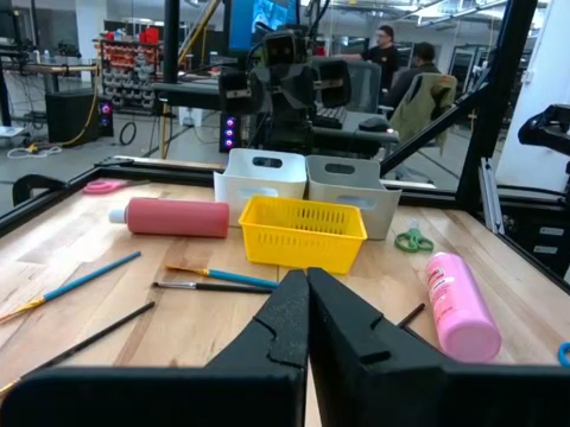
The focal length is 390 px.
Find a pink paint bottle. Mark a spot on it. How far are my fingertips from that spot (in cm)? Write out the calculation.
Where the fingertips would meet: at (304, 284), depth ~ 11.0 cm
Pink paint bottle: at (467, 327), depth ~ 32.3 cm
Ahead = object depth - fingertip depth = 32.3 - 11.0 = 21.3 cm
Right of the fingertips ~ 15.8 cm
Down from the fingertips ~ 7.4 cm
Straight-line distance = sqrt(ahead**2 + right**2 + down**2) = sqrt(21.3**2 + 15.8**2 + 7.4**2) = 27.5 cm
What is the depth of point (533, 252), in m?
0.743
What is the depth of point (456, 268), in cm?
40.3
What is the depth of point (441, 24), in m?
3.828
